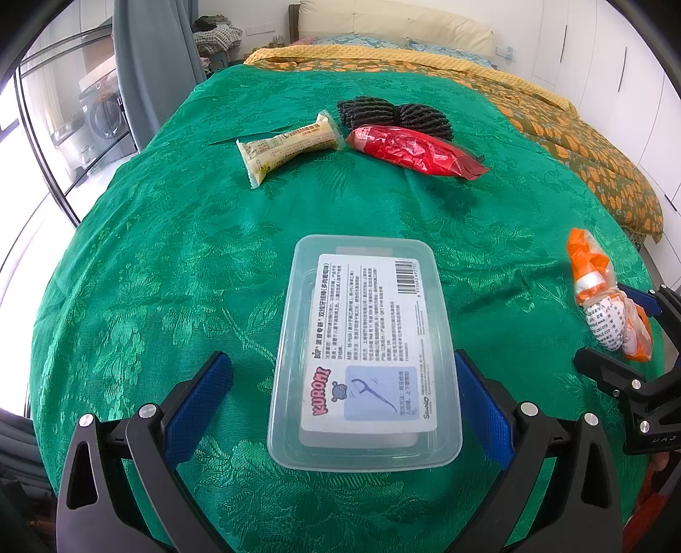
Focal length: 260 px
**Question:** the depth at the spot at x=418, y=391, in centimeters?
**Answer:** 7.5

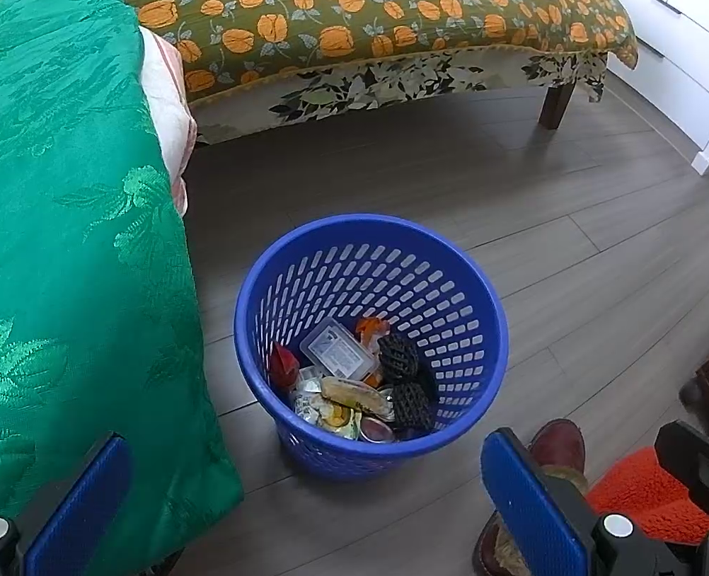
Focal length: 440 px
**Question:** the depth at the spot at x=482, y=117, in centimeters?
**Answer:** 110.8

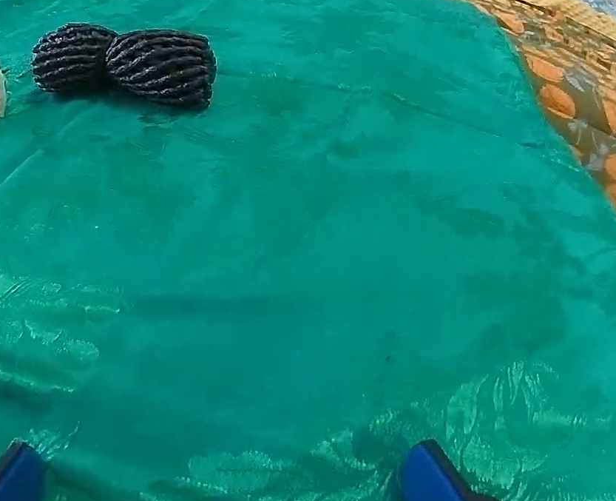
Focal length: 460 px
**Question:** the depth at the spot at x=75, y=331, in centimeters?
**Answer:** 12.2

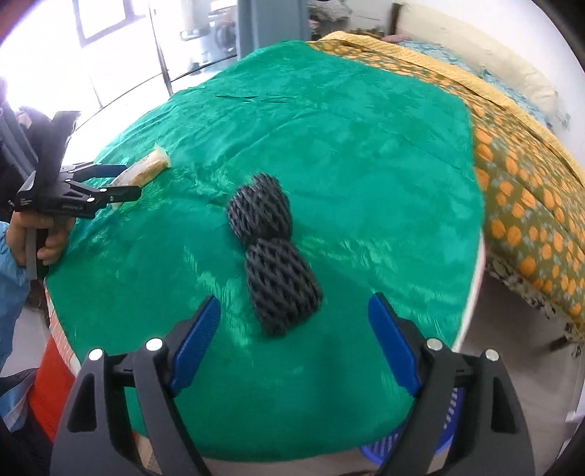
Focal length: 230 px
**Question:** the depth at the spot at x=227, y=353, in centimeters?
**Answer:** 14.5

